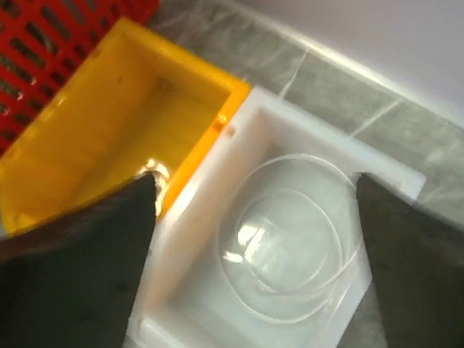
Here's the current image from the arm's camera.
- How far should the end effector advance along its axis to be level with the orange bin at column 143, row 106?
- 16 cm
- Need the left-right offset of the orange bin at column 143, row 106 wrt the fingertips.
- Left: 11 cm
